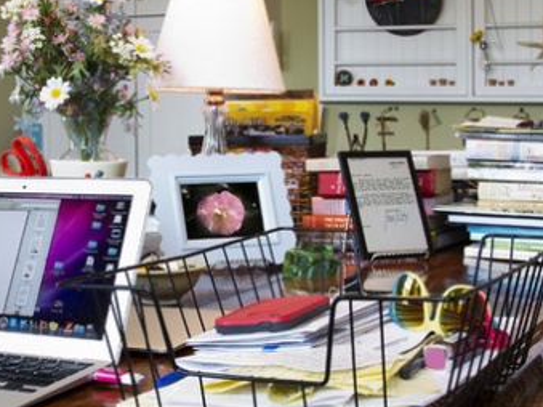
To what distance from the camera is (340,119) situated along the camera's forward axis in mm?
4931

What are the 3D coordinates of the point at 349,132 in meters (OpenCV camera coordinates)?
(0.37, -0.34, 4.94)

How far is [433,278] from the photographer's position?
5.85ft

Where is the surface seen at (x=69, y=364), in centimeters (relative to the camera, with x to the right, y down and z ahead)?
(-21, 17, 109)

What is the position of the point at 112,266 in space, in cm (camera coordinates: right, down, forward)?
(-18, 7, 114)

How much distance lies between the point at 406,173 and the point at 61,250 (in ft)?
3.47

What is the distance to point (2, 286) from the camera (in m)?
1.18

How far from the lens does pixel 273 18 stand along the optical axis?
16.4 feet

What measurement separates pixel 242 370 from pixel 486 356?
0.26 meters

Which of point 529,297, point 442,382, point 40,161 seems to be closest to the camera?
point 442,382

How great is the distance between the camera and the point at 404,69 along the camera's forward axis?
4748mm

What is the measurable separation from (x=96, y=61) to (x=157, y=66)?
15 centimetres

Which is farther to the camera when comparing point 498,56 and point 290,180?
point 498,56

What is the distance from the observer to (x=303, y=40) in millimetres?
5061

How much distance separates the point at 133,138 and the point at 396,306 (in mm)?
3695

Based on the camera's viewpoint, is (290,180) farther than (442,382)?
Yes

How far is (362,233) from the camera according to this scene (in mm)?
1978

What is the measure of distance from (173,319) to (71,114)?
22.3 inches

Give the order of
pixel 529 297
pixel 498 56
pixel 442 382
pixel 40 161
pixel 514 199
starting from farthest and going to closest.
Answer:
1. pixel 498 56
2. pixel 514 199
3. pixel 40 161
4. pixel 529 297
5. pixel 442 382

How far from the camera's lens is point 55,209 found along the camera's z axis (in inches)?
47.7

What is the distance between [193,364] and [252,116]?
173 cm

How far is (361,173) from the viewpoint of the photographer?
2.03 meters

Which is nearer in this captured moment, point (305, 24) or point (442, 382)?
point (442, 382)
